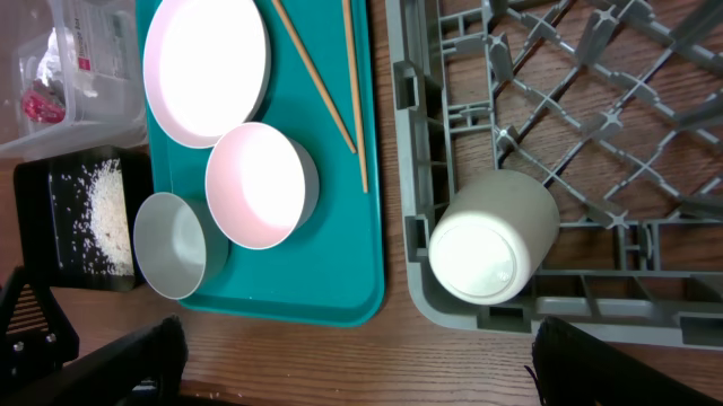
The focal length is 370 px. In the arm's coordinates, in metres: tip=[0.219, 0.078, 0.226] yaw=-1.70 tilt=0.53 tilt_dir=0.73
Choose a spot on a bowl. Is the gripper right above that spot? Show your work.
Bowl: pixel (262, 176)
Going straight down, the gripper lands at: (448, 246)
Offset right in the picture ≈ -0.213 m
Offset up in the picture ≈ 0.035 m
Picture right, in the arm's axes = (cos(yaw), sin(yaw)) = (cos(-1.70), sin(-1.70)) = (-0.129, -0.992)
Picture up, in the arm's axes = (-sin(yaw), cos(yaw)) = (0.992, -0.129)
Move = offset right × picture right + offset up × picture up = -0.213 × (-0.129, -0.992) + 0.035 × (0.992, -0.129) = (0.062, 0.207) m
Goal = tip + move = (0.219, 0.078) + (0.062, 0.207) = (0.281, 0.285) m
Length of the move = √(0.062² + 0.207²) = 0.216 m
Lined up (within 0.02 m)? 0.216 ≥ 0.02, so no
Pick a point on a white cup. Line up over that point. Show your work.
White cup: pixel (495, 230)
Going straight down, the gripper lands at: (448, 246)
Offset right in the picture ≈ 0.025 m
Offset up in the picture ≈ 0.010 m
Picture right, in the arm's axes = (cos(yaw), sin(yaw)) = (cos(-1.70), sin(-1.70)) = (-0.129, -0.992)
Picture up, in the arm's axes = (-sin(yaw), cos(yaw)) = (0.992, -0.129)
Move = offset right × picture right + offset up × picture up = 0.025 × (-0.129, -0.992) + 0.010 × (0.992, -0.129) = (0.007, -0.026) m
Goal = tip + move = (0.219, 0.078) + (0.007, -0.026) = (0.226, 0.052) m
Length of the move = √(0.007² + (-0.026)²) = 0.027 m
Lined up before moving (within 0.02 m)? 0.027 ≥ 0.02, so no
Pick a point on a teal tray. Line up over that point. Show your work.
Teal tray: pixel (310, 281)
Going straight down, the gripper lands at: (448, 246)
Offset right in the picture ≈ -0.162 m
Offset up in the picture ≈ -0.073 m
Picture right, in the arm's axes = (cos(yaw), sin(yaw)) = (cos(-1.70), sin(-1.70)) = (-0.129, -0.992)
Picture up, in the arm's axes = (-sin(yaw), cos(yaw)) = (0.992, -0.129)
Move = offset right × picture right + offset up × picture up = -0.162 × (-0.129, -0.992) + (-0.073) × (0.992, -0.129) = (-0.052, 0.170) m
Goal = tip + move = (0.219, 0.078) + (-0.052, 0.170) = (0.167, 0.248) m
Length of the move = √((-0.052)² + 0.170²) = 0.178 m
Lined up before moving (within 0.02 m)? 0.178 ≥ 0.02, so no
